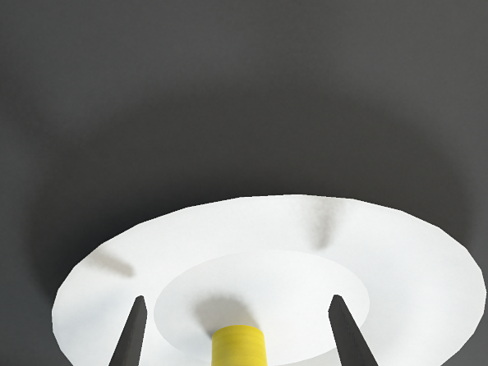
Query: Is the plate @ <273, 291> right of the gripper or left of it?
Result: right
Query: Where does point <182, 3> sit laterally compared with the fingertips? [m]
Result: left by 0.016
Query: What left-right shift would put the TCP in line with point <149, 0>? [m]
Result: left by 0.025
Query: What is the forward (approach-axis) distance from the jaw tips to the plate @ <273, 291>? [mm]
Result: 16
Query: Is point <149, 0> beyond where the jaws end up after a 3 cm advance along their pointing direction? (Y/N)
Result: N.
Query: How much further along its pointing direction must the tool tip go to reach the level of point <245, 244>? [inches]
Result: 0.5
